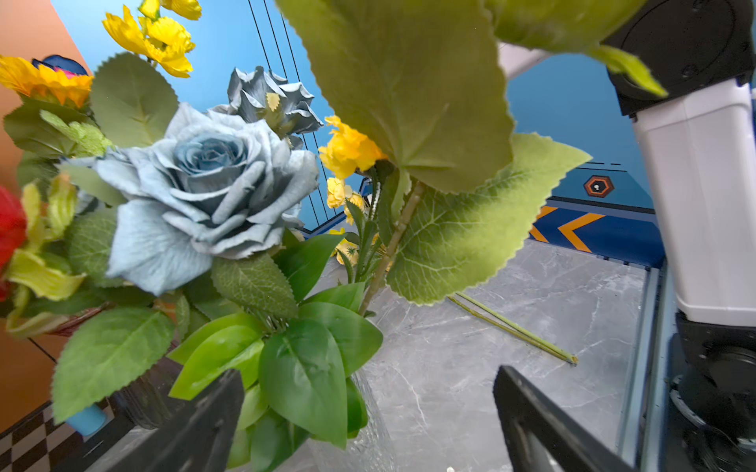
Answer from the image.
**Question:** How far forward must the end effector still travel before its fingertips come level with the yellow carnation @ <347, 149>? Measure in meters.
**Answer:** roughly 0.068 m

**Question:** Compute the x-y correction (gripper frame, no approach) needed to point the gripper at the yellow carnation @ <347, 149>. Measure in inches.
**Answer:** left 0.4 in, up 2.5 in

